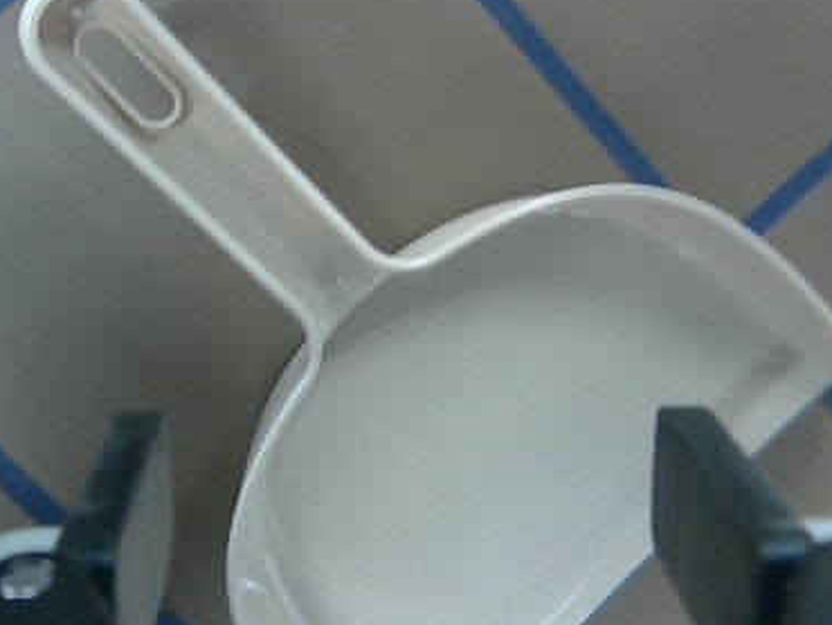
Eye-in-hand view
Relative to my fingertips, how far to the side is the slotted handle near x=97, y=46? Answer: Left 0.096 metres.
Looking at this wrist-camera photo, should the end effector go up or down to be pointed right at the slotted handle? Answer: Up.
How far in the gripper's pointing direction does the slotted handle lie beyond the fingertips? Answer: 0.204 metres.
